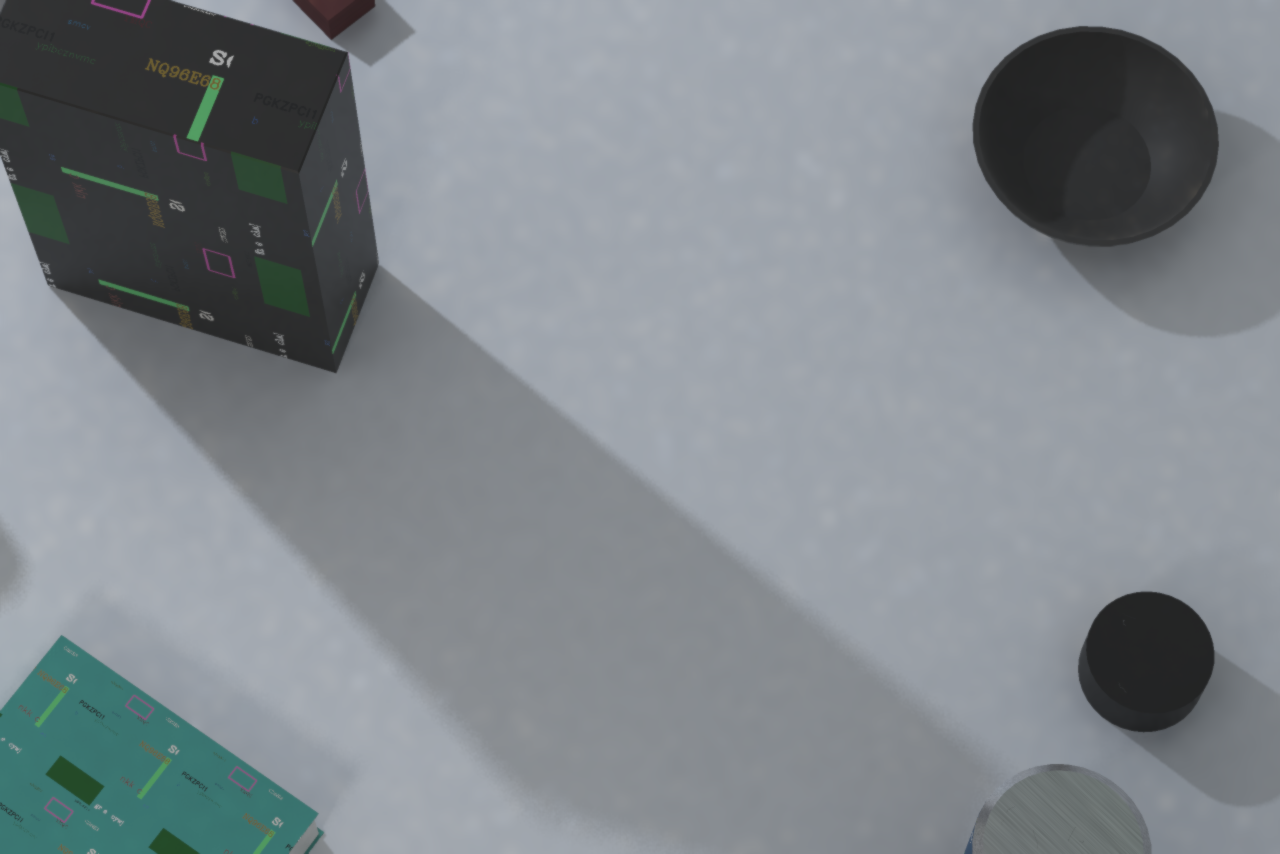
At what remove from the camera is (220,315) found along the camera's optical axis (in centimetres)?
155.8

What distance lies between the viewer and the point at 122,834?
146.2 cm

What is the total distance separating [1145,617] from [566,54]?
39.8 cm

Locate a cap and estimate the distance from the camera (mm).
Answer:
(1146,661), 1499 mm

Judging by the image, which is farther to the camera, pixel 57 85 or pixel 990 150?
pixel 990 150

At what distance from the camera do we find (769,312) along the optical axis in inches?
62.72

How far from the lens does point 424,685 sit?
1522 mm

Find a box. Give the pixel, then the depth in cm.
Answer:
[190, 169], 141.6 cm

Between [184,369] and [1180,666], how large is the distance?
48.0 centimetres

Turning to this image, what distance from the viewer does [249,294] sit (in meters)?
1.52

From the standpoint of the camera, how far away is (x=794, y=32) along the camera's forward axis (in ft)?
5.41

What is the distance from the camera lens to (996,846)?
1.38m

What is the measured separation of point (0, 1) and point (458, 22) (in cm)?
22.5

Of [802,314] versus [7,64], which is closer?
[7,64]

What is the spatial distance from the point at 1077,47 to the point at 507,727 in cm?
43.0

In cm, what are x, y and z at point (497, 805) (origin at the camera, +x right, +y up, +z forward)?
(-6.4, -16.9, 150.1)

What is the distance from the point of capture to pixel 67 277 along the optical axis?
62.04 inches

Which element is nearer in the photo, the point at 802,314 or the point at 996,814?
the point at 996,814

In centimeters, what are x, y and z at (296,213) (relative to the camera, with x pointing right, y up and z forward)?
(-14.5, 9.0, 142.3)
